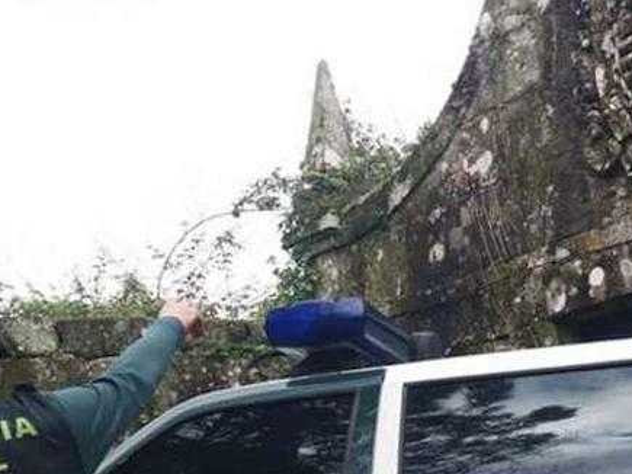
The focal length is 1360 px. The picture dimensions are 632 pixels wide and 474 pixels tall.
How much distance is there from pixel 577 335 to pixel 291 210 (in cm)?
266

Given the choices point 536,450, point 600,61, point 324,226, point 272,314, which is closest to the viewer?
point 536,450

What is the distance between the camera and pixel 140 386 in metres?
3.15

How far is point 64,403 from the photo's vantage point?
118 inches

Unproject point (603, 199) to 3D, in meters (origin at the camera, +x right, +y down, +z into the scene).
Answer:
(1.52, -0.20, 7.15)

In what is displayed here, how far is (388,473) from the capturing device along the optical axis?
9.92 ft

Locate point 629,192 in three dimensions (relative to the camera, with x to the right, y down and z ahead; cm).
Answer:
(162, -23, 698)

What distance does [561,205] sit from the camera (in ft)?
24.3

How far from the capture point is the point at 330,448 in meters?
3.15

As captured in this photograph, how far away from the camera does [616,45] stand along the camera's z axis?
23.0 ft

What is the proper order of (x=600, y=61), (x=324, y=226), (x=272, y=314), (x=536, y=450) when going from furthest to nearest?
(x=324, y=226) > (x=600, y=61) > (x=272, y=314) > (x=536, y=450)

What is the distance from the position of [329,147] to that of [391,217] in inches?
48.1

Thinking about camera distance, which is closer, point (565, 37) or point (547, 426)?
point (547, 426)

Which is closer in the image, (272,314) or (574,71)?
(272,314)

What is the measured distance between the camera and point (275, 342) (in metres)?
3.45

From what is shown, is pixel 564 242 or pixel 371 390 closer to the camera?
pixel 371 390

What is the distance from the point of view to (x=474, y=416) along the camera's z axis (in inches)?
120

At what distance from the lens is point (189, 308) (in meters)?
3.48

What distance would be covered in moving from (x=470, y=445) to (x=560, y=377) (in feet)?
0.82

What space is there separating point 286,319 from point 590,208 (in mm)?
4149

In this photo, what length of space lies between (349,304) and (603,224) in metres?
4.05

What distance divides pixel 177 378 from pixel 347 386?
453cm

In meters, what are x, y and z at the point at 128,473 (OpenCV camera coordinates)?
(-0.46, 0.58, 3.38)
